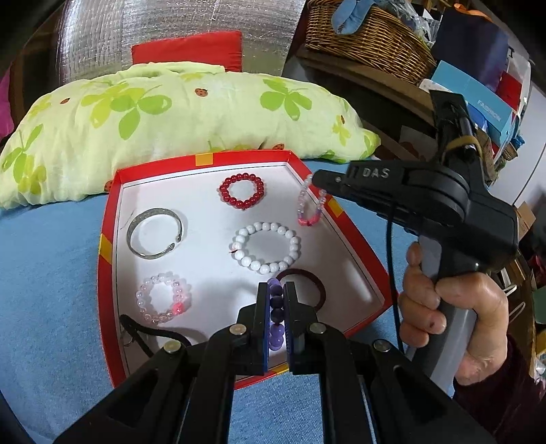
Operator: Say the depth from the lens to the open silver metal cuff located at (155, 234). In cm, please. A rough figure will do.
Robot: It's 20 cm away.
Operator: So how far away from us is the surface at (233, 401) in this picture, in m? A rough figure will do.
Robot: It's about 0.12 m away.
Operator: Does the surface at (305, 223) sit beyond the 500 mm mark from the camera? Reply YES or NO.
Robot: NO
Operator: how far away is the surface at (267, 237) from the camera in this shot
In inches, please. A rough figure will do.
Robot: Its depth is about 9 in.
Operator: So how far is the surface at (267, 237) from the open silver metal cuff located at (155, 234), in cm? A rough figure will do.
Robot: Roughly 12 cm in a straight line.
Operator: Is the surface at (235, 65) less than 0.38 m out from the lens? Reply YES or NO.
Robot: NO
